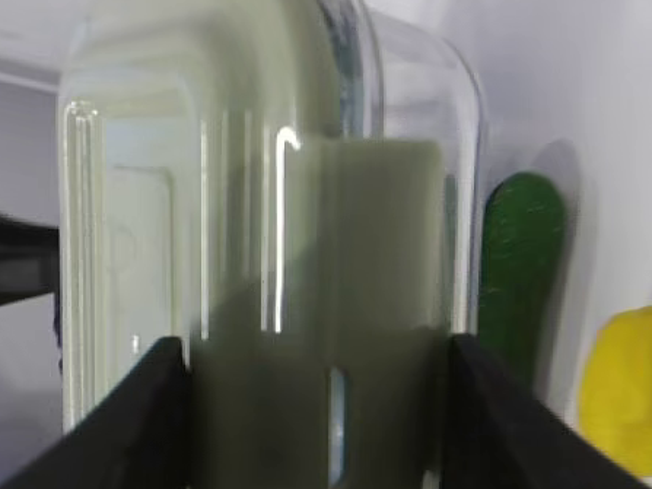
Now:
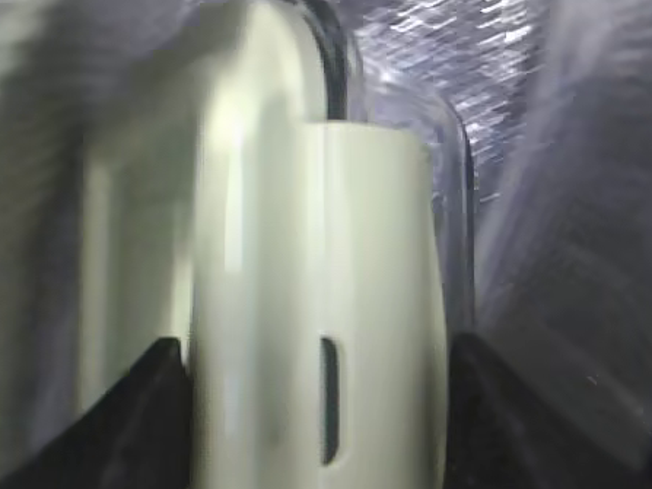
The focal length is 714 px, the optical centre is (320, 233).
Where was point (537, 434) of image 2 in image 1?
on the gripper
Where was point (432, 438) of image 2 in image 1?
on the gripper
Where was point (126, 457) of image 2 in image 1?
on the gripper
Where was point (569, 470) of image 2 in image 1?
on the gripper
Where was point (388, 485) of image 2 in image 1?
moved
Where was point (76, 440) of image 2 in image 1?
on the gripper
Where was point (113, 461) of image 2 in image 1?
on the gripper
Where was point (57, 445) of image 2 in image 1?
on the gripper
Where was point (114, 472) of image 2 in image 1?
on the gripper
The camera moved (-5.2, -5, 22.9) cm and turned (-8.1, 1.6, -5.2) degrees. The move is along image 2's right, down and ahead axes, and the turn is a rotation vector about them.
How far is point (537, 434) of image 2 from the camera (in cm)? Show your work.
Same point in image 1: it moves with the camera, so can't triangulate
Depth by eye: about 8.6 cm
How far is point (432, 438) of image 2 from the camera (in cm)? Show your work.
Same point in image 1: it moves with the camera, so can't triangulate
Depth by eye: about 10.5 cm
